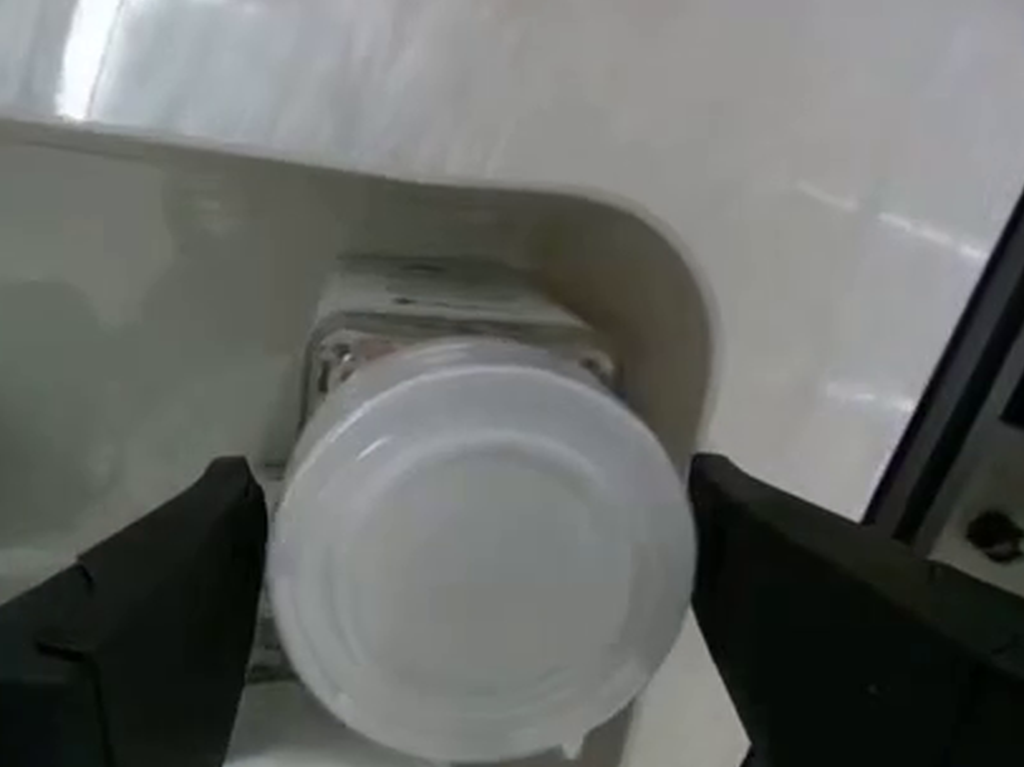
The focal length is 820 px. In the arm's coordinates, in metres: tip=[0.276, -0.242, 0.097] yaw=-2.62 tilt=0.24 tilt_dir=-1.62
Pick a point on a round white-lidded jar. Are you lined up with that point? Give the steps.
Round white-lidded jar: pixel (482, 543)
Spot straight below the gripper: (468, 500)
Gap right in the picture ~ -0.004 m
Gap up in the picture ~ 0.003 m
Picture right, in the arm's axes = (cos(yaw), sin(yaw)) = (cos(-2.62), sin(-2.62)) = (-0.867, -0.498)
Picture up, in the arm's axes = (-sin(yaw), cos(yaw)) = (0.498, -0.867)
Move = gap right * picture right + gap up * picture up = -0.004 * (-0.867, -0.498) + 0.003 * (0.498, -0.867) = (0.005, -0.001) m
New position = tip + move = (0.276, -0.242) + (0.005, -0.001) = (0.281, -0.243) m
Length of the move = sqrt(0.005**2 + (-0.001)**2) = 0.005 m
Lined up (within 0.02 m)? 0.005 < 0.02, so yes
